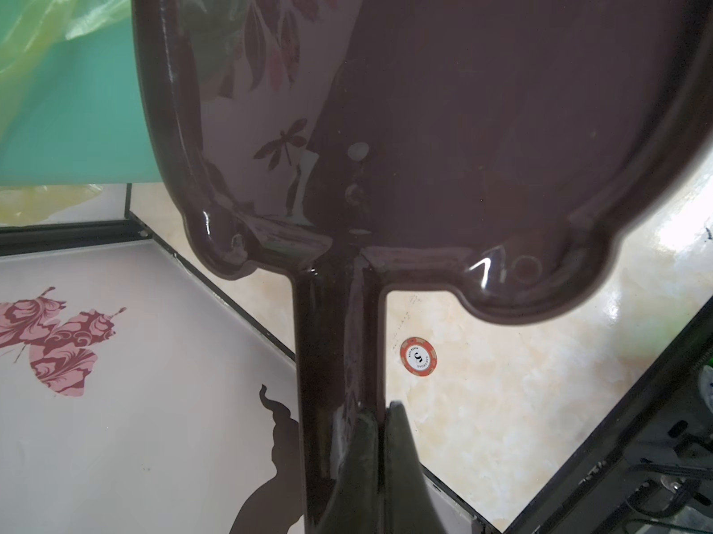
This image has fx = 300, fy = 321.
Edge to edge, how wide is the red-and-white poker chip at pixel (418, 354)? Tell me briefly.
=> Just about 3.9 cm.
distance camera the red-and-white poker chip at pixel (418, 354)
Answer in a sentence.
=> It's roughly 31.8 cm from the lens.
